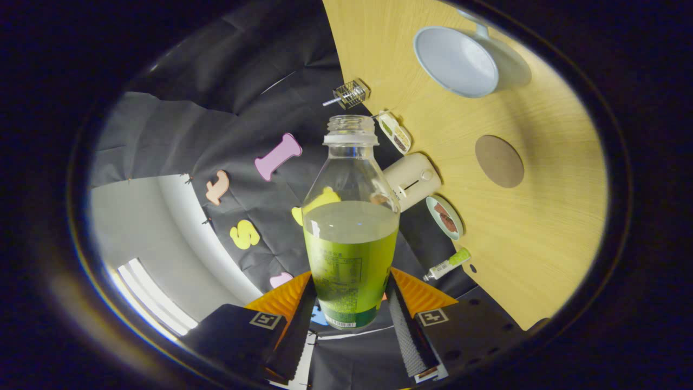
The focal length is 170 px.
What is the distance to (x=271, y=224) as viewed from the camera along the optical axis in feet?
3.021

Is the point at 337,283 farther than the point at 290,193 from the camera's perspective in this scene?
No

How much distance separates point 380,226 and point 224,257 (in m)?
1.575

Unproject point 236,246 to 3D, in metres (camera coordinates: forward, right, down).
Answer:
(0.957, -0.786, 0.379)

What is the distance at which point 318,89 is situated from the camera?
72.9 centimetres

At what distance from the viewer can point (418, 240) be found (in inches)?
30.87

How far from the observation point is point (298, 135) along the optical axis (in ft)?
2.653

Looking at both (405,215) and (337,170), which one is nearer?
(337,170)

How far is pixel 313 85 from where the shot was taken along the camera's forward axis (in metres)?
0.725

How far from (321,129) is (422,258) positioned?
896mm

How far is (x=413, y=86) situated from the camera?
294mm

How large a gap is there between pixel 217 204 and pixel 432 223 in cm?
129.1

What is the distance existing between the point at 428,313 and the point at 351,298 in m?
0.058

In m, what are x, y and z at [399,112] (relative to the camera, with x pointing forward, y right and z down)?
(0.471, 0.150, -0.310)

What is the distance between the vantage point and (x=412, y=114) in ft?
1.363

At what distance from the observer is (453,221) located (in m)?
0.526

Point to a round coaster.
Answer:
[499,160]

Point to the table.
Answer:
(542, 244)

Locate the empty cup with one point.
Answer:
(456, 61)

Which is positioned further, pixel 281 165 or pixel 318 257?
pixel 281 165
